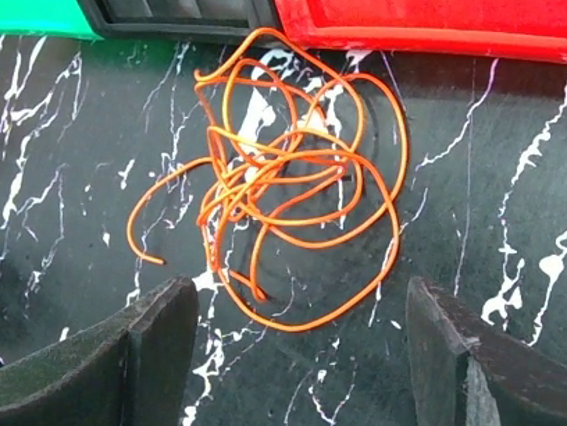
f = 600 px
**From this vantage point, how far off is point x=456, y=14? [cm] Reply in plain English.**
About 17.8 cm.

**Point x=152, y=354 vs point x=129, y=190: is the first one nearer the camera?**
Yes

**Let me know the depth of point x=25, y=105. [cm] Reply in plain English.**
It's about 38.6 cm away.

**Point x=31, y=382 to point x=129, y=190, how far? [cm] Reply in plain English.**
Estimated: 23.4 cm.

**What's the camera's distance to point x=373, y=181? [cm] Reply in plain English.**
I'd estimate 22.8 cm.

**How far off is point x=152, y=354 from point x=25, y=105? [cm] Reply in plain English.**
Looks like 32.0 cm.

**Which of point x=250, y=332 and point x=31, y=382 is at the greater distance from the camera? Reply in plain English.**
point x=250, y=332

